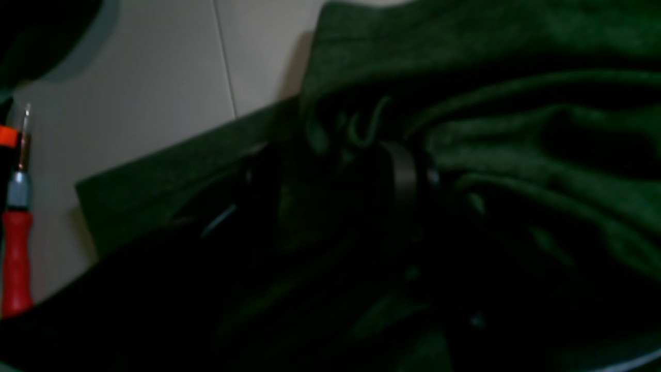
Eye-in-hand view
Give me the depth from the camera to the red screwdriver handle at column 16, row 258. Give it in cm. 15.5 centimetres
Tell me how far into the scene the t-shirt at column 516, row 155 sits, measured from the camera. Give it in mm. 120 millimetres
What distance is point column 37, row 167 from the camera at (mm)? 174 millimetres
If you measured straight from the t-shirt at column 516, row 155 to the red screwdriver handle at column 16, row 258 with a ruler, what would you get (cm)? 26.6 centimetres
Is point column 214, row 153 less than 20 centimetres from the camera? yes
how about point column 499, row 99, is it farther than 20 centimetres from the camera no
